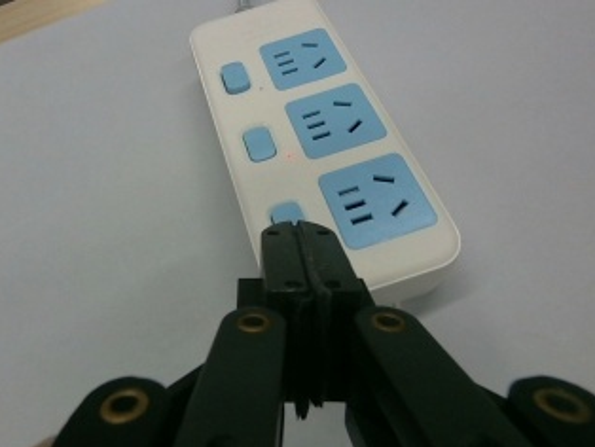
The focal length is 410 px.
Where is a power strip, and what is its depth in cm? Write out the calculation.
Position in the image: (324, 169)
Edges: (241, 202), (387, 114)
Apparent size = √((387 − 241)² + (202 − 114)²) = 170 px
Real size ≈ 7.2 cm
Distance from the camera = focal length × real size / apparent size = 410 × 7.2 / 170 = 17.4 cm
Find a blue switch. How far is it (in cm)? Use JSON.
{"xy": [235, 72], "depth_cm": 19.4}
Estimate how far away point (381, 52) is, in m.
0.23
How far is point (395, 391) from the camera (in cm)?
5.7
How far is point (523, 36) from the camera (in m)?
0.23
